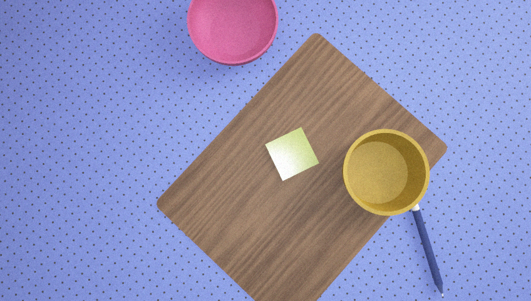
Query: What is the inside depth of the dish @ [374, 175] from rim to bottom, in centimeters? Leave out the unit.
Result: 3.2
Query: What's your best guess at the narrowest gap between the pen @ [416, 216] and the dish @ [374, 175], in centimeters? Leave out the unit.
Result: 1.1
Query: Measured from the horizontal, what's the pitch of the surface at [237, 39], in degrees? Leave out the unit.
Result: 0
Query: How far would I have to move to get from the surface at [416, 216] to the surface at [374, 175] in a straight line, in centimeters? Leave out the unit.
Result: 6.9
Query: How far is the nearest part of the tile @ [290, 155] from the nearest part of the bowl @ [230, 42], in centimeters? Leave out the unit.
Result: 9.6
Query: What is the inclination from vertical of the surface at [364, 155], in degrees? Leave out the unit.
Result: 90
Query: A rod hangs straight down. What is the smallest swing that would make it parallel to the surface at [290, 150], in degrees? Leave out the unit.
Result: 90
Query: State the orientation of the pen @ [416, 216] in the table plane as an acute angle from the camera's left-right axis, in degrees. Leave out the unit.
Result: 75
